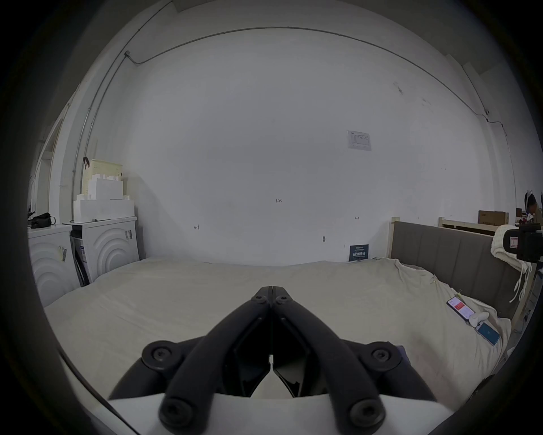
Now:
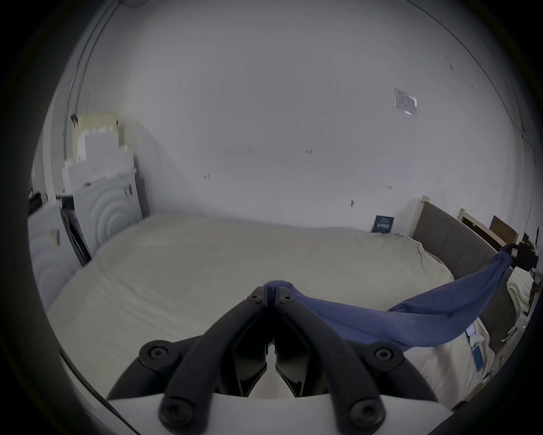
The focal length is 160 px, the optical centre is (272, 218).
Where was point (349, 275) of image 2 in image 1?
[321, 294]
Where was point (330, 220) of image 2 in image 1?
[306, 256]
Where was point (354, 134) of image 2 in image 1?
[315, 178]
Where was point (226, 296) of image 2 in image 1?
[207, 312]
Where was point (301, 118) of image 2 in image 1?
[269, 173]
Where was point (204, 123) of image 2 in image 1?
[194, 181]
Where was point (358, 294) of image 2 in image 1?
[328, 307]
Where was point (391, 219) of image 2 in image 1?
[366, 246]
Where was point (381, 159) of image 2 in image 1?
[343, 194]
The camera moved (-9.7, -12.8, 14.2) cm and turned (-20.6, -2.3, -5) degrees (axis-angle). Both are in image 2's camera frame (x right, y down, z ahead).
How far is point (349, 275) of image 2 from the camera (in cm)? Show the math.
Match in image 1: (321, 294)
Lens distortion: too large to triangulate
Depth ≈ 60.8 cm
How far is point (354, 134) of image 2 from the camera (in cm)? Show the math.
Match in image 1: (315, 178)
Lens distortion: too large to triangulate
Depth ≈ 80.5 cm
